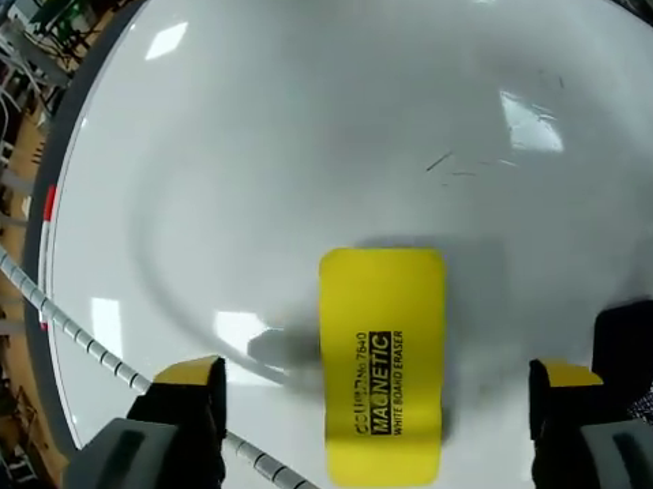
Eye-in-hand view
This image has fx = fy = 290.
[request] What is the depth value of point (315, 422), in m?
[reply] Roughly 0.128 m
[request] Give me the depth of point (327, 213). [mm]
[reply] Roughly 143 mm
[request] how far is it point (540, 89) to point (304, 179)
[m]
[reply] Roughly 0.168 m
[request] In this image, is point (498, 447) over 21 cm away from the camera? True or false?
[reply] False
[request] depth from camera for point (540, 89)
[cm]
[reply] Roughly 13.2 cm
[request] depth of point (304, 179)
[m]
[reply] Roughly 0.147 m
